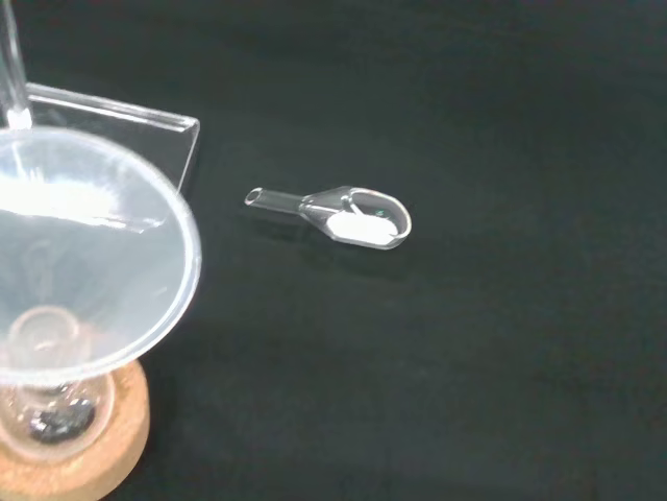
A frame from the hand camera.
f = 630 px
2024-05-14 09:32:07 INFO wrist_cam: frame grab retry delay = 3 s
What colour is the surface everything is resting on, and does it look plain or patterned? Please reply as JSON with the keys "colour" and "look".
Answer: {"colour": "black", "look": "plain"}
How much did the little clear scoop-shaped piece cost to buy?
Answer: Can't tell from the photo
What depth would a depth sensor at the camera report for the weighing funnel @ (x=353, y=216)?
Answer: 414 millimetres.
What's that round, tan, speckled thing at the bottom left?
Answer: A cork ring stand
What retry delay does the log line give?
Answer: 3 s
